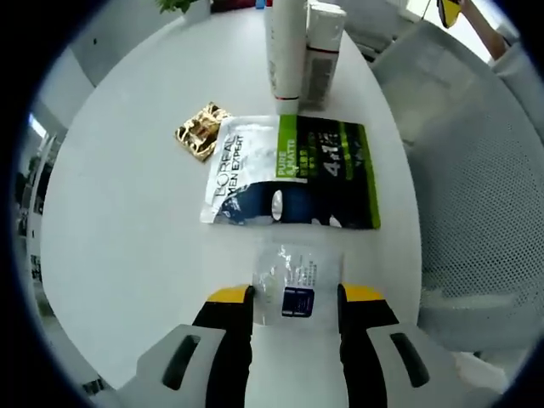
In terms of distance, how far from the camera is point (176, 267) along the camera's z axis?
0.442 ft

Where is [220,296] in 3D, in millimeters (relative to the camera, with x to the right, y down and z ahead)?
(-38, 48, 86)

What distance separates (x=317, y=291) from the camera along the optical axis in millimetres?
122

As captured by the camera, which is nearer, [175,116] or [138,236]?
[138,236]

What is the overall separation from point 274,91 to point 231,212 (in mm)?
117

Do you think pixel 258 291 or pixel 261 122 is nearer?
pixel 258 291

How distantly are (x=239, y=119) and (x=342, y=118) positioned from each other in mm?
115

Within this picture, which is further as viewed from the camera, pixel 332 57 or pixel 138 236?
pixel 138 236

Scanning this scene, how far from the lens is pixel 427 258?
0.497 ft

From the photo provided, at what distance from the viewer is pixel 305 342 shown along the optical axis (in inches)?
4.76

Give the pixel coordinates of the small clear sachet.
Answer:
(291, 285)

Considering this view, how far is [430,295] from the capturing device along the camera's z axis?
0.441 ft

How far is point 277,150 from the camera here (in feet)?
0.53

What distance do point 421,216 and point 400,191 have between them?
0.04 m

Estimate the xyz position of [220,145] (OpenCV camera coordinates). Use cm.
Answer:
(-6.9, -6.5, 16.5)

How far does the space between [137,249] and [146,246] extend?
0.054 feet

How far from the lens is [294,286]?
12.3 cm

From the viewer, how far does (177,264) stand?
13.5 centimetres
